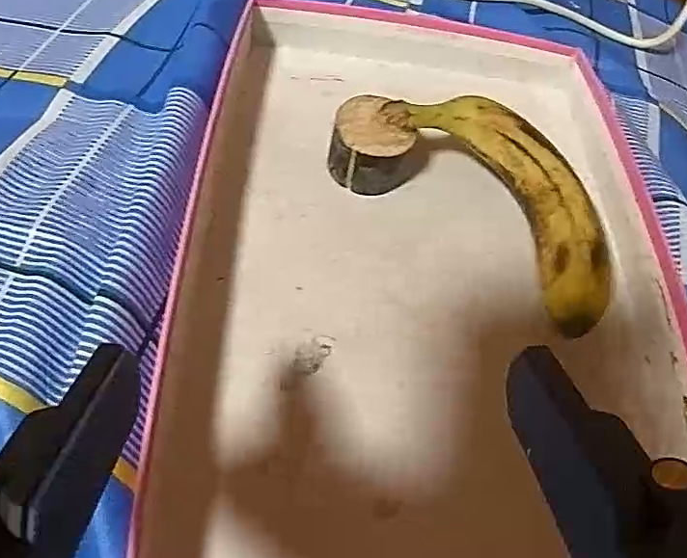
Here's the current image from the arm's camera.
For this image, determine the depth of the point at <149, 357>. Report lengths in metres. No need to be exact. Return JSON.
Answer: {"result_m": 0.18}
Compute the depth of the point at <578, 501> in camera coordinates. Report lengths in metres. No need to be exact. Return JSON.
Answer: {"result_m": 0.08}
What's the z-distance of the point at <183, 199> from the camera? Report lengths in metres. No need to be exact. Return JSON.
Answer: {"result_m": 0.21}
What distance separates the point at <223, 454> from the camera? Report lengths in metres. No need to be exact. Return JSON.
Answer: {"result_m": 0.18}
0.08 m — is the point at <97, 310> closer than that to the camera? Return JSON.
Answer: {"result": false}
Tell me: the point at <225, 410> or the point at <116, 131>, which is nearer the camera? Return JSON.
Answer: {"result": "point at <225, 410>"}
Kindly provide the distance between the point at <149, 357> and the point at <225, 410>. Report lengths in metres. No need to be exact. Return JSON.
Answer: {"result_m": 0.03}
